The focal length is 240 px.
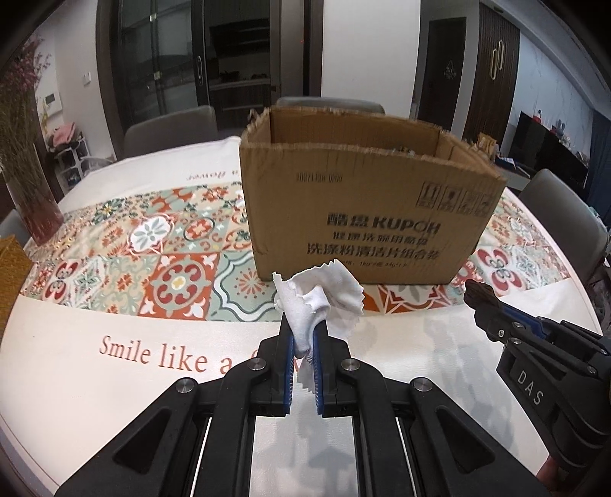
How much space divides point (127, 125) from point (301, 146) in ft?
6.53

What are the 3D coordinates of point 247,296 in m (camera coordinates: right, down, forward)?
(-0.059, 0.038, 0.245)

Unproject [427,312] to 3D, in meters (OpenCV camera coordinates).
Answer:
(0.138, 0.058, 0.229)

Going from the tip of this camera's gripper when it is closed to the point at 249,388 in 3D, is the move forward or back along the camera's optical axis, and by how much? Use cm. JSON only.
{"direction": "back", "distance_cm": 6.4}

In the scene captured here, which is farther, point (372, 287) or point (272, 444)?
point (372, 287)

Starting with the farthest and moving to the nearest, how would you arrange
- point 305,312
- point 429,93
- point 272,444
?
1. point 429,93
2. point 272,444
3. point 305,312

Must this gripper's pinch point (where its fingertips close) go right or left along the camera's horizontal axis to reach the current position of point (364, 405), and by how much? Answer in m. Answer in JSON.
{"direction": "right", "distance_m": 0.019}

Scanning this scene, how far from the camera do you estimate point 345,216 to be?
184 millimetres

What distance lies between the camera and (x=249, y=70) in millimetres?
2561

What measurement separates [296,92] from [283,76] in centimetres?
16.0

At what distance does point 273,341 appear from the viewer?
0.10m

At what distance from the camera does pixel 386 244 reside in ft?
0.67

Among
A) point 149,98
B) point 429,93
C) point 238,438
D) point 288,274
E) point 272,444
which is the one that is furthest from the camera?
point 429,93

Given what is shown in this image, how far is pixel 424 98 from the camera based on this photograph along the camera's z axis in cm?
252.9

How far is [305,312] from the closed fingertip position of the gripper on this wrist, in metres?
0.03

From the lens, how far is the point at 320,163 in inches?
5.96

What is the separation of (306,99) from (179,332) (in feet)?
2.38

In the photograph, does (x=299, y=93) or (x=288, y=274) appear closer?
(x=288, y=274)

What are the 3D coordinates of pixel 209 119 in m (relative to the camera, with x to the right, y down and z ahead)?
(-0.293, -0.445, 0.604)

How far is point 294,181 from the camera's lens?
163 millimetres

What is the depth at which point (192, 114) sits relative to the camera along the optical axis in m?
0.59

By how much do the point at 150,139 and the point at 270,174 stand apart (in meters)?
0.75

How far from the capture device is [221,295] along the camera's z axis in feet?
0.80

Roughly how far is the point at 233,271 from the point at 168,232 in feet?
0.48

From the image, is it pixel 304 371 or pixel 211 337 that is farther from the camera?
pixel 211 337

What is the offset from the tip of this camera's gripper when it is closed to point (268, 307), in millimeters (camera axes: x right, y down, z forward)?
(-35, 13, 105)

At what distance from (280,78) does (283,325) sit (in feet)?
5.61
